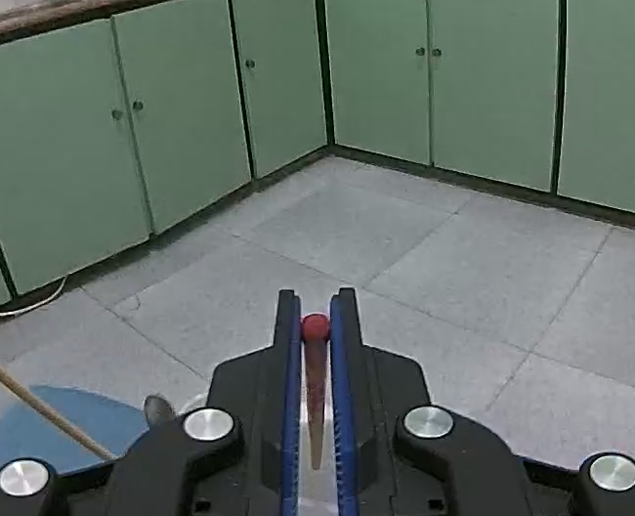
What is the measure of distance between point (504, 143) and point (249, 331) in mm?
1038

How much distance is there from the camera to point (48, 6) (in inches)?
61.63

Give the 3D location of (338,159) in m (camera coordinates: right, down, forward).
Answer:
(0.084, -0.392, 2.384)

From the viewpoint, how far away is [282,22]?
2001 mm

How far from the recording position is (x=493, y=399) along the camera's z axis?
1.216 m

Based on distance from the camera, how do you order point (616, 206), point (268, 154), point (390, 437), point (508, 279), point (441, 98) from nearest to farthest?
point (390, 437) → point (508, 279) → point (616, 206) → point (441, 98) → point (268, 154)

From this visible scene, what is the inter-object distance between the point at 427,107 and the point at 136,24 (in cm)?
102.6

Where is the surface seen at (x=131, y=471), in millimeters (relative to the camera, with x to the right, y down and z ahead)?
(-23, 28, 71)

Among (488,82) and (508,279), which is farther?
(488,82)

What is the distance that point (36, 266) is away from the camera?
157.1 centimetres

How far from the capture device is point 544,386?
4.015ft

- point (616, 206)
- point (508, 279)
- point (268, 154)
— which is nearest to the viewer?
point (508, 279)

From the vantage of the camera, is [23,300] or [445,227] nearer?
[23,300]

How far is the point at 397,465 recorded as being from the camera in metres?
0.079

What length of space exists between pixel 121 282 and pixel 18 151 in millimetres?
494

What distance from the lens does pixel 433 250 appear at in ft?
5.727

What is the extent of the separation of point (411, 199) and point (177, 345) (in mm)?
974

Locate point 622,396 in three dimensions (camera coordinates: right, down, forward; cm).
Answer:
(64.7, 32.0, 115.1)

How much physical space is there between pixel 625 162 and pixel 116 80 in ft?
4.969

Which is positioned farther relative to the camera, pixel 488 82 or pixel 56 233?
pixel 488 82

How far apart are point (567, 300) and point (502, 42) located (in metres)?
0.820

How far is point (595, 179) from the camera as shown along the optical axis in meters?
1.719

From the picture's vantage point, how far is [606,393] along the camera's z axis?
3.836ft
